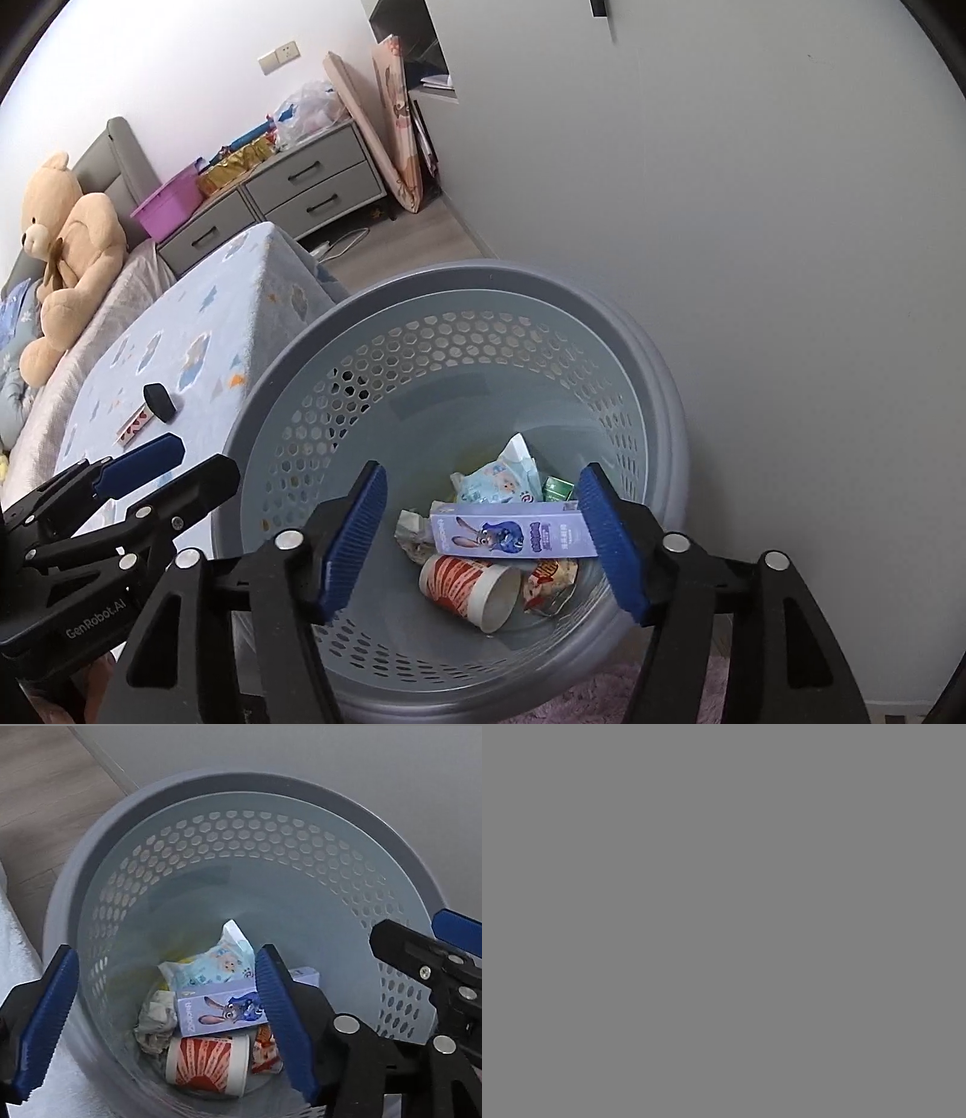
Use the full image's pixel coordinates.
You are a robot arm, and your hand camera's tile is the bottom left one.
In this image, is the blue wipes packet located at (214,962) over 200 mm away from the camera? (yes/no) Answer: Yes.
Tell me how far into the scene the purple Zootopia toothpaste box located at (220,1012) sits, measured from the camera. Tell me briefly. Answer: 350 mm from the camera.
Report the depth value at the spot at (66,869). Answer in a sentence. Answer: The camera is 180 mm from the spot at (66,869).
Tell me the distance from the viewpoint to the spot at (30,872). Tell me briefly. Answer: About 698 mm.
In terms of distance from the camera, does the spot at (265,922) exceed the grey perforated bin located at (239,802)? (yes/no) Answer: Yes.
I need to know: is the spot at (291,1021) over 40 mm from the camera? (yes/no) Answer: Yes.
